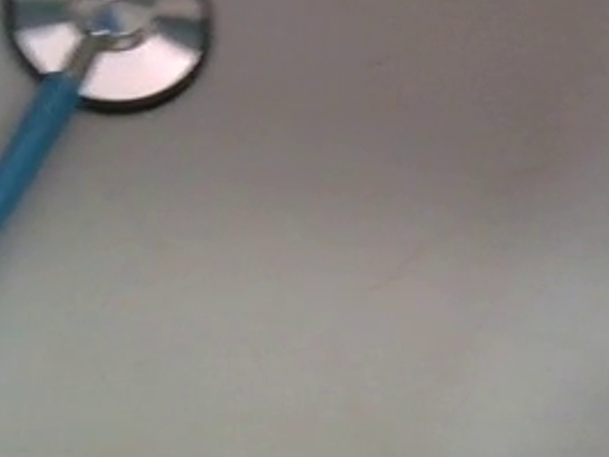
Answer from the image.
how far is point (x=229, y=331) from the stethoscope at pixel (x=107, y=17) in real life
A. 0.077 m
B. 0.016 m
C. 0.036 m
A
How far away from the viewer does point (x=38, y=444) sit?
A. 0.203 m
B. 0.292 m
A
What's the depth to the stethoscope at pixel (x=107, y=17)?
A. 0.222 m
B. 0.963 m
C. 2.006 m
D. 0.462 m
A
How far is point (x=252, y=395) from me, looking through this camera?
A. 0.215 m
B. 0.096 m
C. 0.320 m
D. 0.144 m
A
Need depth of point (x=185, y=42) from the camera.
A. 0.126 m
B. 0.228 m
B
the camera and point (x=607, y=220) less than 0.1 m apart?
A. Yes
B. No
B
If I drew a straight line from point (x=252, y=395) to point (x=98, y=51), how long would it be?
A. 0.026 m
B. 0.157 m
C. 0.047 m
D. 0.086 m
D
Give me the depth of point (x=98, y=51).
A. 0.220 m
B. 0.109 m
A
